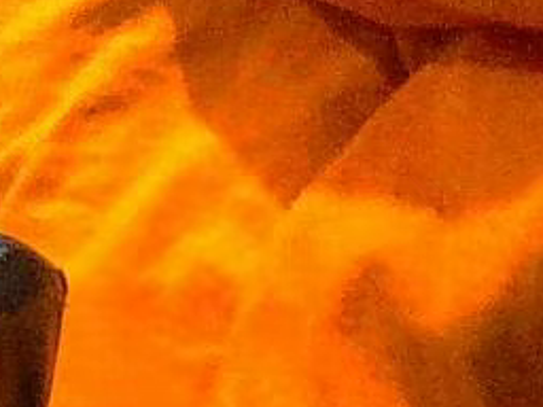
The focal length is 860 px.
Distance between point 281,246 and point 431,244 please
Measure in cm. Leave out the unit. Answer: 3
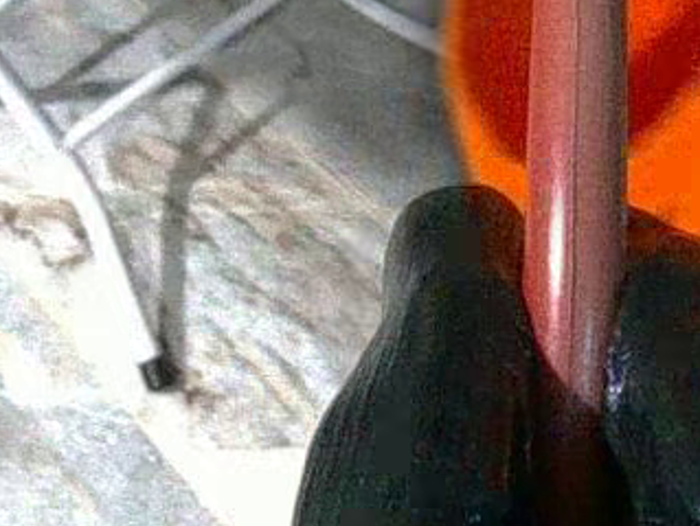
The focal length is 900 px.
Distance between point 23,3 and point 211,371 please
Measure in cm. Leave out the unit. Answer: 55
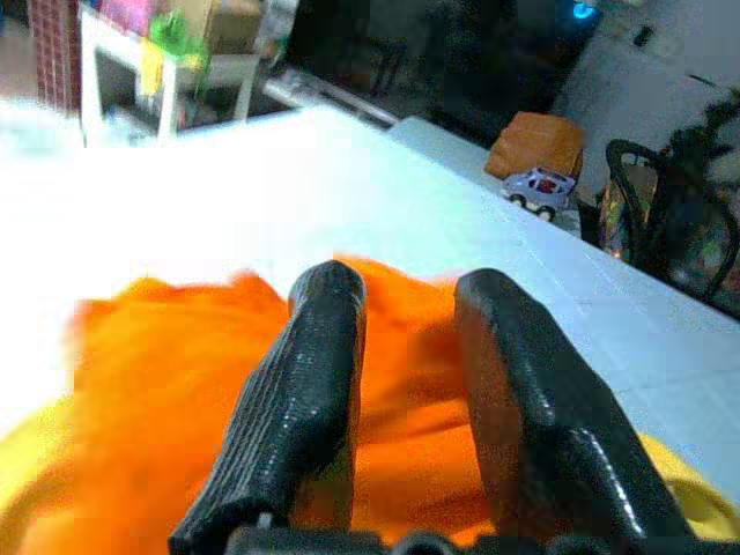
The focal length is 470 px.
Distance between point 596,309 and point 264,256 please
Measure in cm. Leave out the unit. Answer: 38
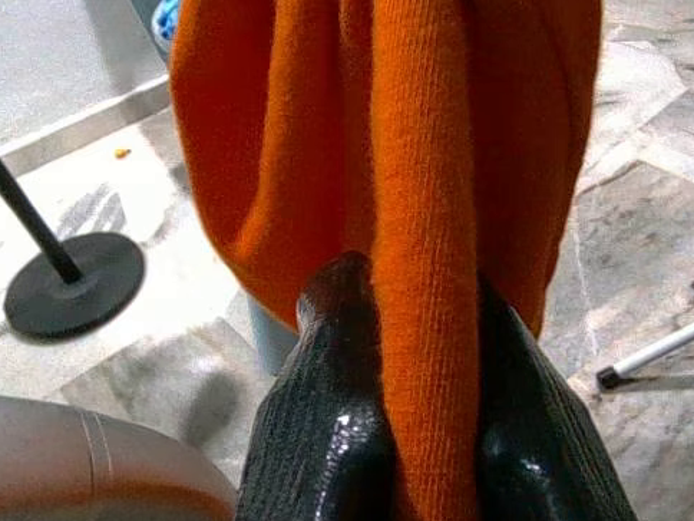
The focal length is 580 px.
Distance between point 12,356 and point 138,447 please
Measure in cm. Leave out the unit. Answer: 89
